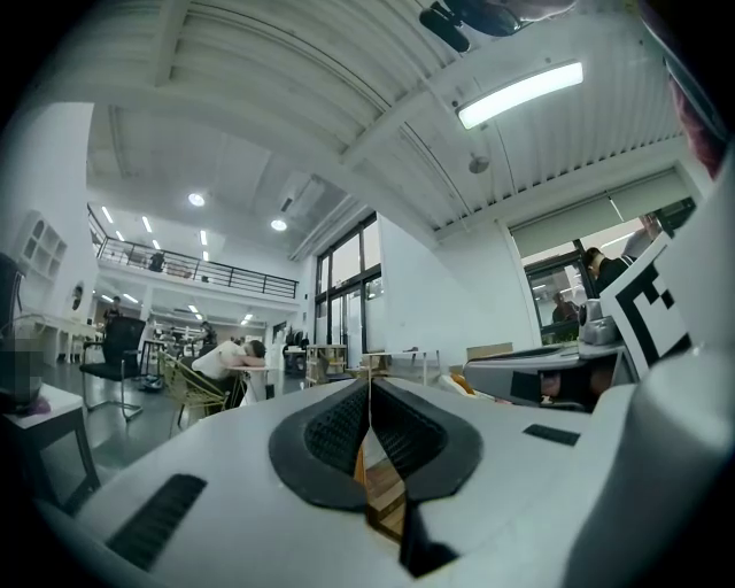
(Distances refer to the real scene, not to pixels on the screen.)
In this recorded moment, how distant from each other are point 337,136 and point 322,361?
2.667m

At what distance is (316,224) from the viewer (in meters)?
5.648

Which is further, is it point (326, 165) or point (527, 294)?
point (527, 294)

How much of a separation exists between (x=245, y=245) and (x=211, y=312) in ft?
8.776

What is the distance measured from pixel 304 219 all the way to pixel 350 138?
474.3 cm

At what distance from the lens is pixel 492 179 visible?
160.8 cm

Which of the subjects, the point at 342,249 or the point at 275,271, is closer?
the point at 342,249

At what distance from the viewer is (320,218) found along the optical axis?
17.875 ft

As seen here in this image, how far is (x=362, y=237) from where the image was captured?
470.7 centimetres

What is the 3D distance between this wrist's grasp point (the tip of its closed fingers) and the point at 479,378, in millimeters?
81

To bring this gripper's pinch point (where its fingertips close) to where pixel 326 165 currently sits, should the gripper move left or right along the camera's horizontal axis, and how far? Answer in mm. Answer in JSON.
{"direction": "left", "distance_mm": 378}

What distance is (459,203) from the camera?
2.043 meters

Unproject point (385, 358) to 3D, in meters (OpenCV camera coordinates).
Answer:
(0.279, 1.133, 2.839)

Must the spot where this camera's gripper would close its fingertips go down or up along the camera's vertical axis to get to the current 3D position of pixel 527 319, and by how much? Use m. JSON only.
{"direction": "down", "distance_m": 0.274}

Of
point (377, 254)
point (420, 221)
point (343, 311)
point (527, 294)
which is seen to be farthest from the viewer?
point (343, 311)

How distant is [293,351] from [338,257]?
3171 millimetres

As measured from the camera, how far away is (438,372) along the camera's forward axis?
2.001m

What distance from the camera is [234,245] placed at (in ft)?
16.990

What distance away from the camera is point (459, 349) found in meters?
2.194

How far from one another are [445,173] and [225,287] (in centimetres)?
633.8

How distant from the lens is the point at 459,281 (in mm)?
2361

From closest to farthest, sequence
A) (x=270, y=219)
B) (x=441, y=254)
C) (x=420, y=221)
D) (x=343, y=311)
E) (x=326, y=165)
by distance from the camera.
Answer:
(x=326, y=165) → (x=420, y=221) → (x=441, y=254) → (x=343, y=311) → (x=270, y=219)

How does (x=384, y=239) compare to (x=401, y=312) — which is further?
(x=384, y=239)

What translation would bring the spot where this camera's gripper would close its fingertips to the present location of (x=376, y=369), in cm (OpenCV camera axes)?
(10.8, 119.0, 255.7)

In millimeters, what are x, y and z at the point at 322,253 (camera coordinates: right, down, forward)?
(-1723, -1458, 6170)

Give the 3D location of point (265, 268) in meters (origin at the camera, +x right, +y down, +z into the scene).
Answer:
(-3.808, -0.910, 5.823)

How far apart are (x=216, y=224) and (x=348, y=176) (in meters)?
5.864
